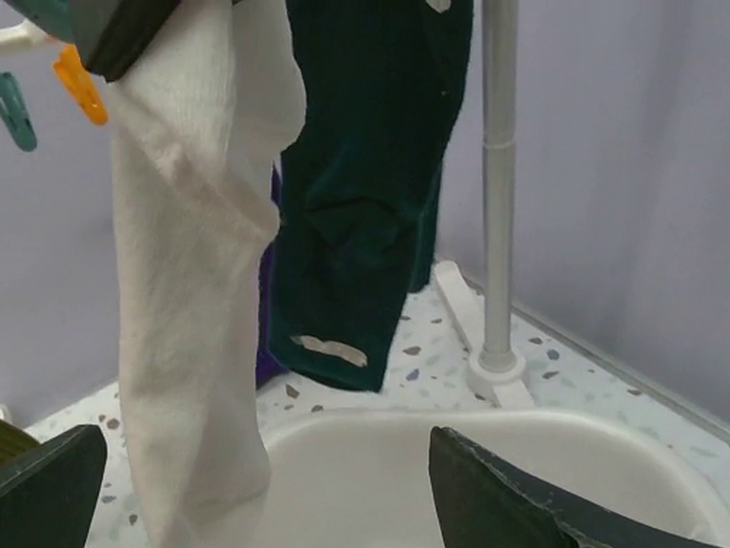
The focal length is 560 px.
(1) To get to the dark green sock at (366, 188), what vertical direction in the photo does the white plastic basin at (631, 459) need to move in?
Solution: Up.
(2) Taking the white plastic basin at (631, 459) as reference, does the dark green sock at (366, 188) lie to the right or left of it in the picture?
Solution: Left.
(3) Would the gripper's fingertips be short of the white plastic basin at (631, 459) after a 50 mm push forward? True or false?
Solution: True.
